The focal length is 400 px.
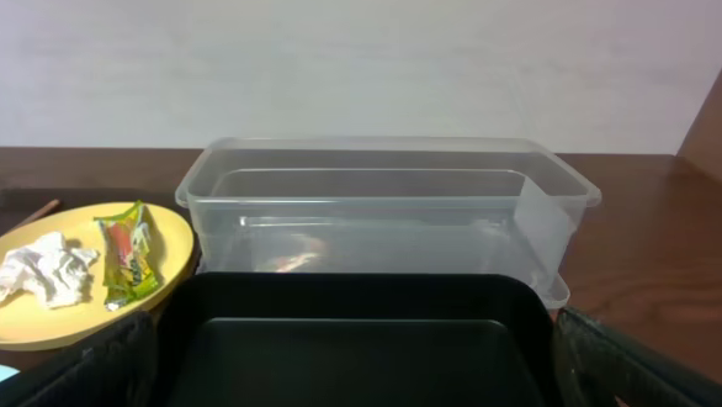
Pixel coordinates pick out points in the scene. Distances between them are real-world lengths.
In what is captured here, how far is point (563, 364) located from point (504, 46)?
55.0cm

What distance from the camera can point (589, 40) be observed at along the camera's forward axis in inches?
21.81

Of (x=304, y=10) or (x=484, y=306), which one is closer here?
(x=484, y=306)

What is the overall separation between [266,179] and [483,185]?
22.1 centimetres

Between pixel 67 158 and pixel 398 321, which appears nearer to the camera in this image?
pixel 398 321

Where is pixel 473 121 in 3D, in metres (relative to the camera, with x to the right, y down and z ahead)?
(0.169, -0.123, 0.604)

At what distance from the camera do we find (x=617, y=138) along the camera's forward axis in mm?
631

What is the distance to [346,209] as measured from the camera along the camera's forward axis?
0.291 meters

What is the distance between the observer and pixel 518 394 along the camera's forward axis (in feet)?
0.881

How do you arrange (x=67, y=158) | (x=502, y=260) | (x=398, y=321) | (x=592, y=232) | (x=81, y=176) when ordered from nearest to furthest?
1. (x=398, y=321)
2. (x=502, y=260)
3. (x=592, y=232)
4. (x=81, y=176)
5. (x=67, y=158)

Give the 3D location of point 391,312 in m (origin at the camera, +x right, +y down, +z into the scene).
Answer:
(0.024, 0.086, 0.318)

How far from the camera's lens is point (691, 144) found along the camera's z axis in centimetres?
62.8

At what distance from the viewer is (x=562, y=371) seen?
8.8 cm

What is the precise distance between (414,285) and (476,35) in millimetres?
391

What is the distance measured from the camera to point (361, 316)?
31.9 cm

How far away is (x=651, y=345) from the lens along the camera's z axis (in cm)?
31.3

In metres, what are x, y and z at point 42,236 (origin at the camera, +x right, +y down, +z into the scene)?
(-0.292, 0.030, 0.353)

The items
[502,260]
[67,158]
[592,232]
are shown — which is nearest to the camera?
[502,260]

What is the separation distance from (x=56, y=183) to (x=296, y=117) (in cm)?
32.6

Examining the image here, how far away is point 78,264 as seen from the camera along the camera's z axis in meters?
0.340

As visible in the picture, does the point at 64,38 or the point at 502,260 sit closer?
the point at 502,260

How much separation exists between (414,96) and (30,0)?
52.2cm
